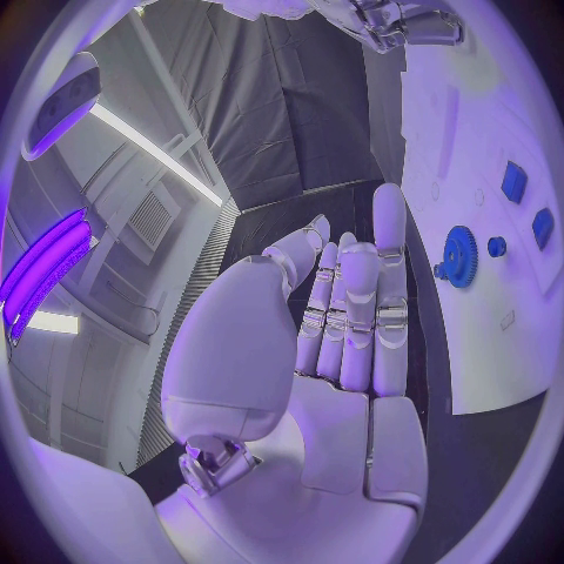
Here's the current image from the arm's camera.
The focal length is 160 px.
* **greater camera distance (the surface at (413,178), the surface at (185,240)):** The surface at (185,240)
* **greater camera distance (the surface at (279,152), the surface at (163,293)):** The surface at (163,293)
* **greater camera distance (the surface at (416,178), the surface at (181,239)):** The surface at (181,239)
